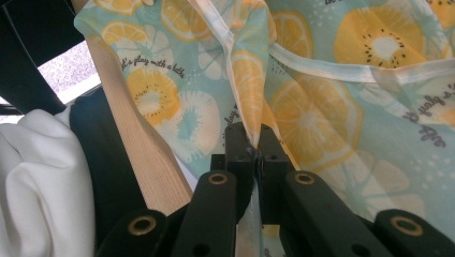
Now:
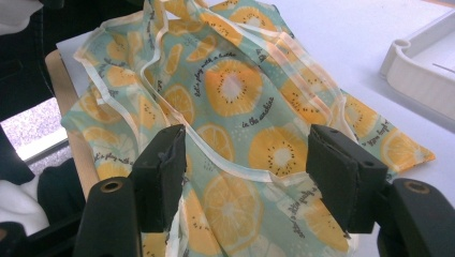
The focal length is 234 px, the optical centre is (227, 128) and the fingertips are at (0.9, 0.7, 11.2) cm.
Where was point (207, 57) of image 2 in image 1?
out of view
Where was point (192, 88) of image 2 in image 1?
out of view
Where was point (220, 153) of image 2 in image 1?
[293, 51]
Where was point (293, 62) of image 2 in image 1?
out of view
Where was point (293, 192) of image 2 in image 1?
[411, 96]
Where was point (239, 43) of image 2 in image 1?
out of view
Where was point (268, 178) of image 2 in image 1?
[369, 76]
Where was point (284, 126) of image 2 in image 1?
[388, 3]
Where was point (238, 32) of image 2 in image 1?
out of view
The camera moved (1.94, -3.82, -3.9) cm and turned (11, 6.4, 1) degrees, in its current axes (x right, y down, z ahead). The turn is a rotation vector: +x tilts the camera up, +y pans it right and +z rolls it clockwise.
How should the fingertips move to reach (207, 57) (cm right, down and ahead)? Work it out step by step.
Same point in image 1: out of view, so can't triangulate
Depth ≈ 19.5 cm
Right of the camera = (x - centre x) · depth / focal length = (207 - 227) · 19.5 / 234 = -1.7 cm
Down from the camera = (y - centre y) · depth / focal length = (57 - 128) · 19.5 / 234 = -5.9 cm
From the fingertips = (right, down, depth) - fingertips = (-1.7, -5.9, 19.5) - (0.9, 0.7, 11.2) = (-2.6, -6.6, 8.3) cm
Would closing now pinch that exact spot? no
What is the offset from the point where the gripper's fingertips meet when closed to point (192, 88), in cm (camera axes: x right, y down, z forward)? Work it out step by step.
Same point in image 1: out of view, so can't triangulate
Depth ≈ 19.8 cm
Right of the camera = (x - centre x) · depth / focal length = (192 - 227) · 19.8 / 234 = -3.0 cm
Down from the camera = (y - centre y) · depth / focal length = (88 - 128) · 19.8 / 234 = -3.4 cm
From the fingertips = (right, down, depth) - fingertips = (-3.0, -3.4, 19.8) - (0.9, 0.7, 11.2) = (-3.9, -4.1, 8.6) cm
Would closing now pinch that exact spot? no
